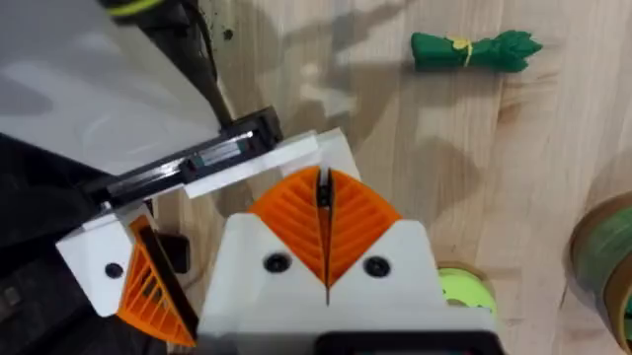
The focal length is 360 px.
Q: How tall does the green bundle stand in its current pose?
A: 2.9 centimetres
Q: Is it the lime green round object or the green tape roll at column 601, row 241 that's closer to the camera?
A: the green tape roll
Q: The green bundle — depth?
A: 29.7 centimetres
